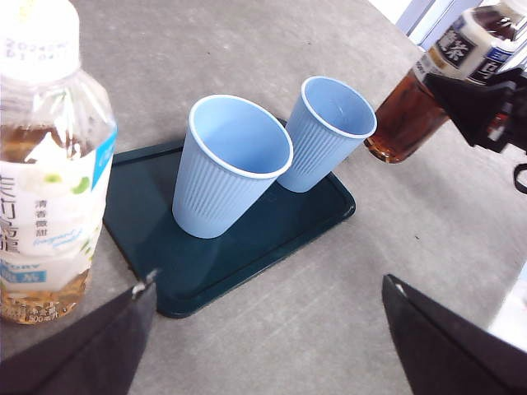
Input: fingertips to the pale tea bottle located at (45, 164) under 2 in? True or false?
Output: false
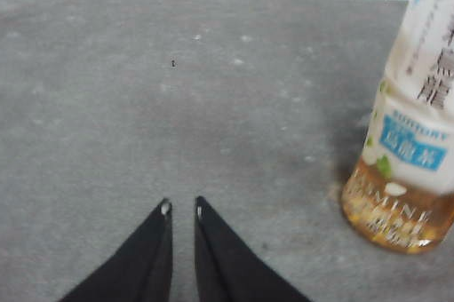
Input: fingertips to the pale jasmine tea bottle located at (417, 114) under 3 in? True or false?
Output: false
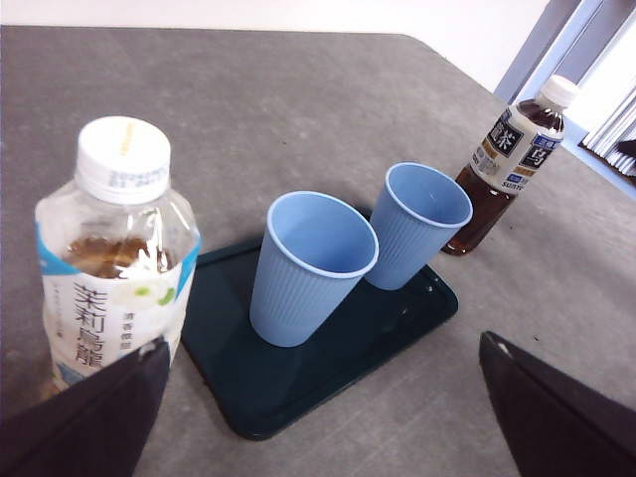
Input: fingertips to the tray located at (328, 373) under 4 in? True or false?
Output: false
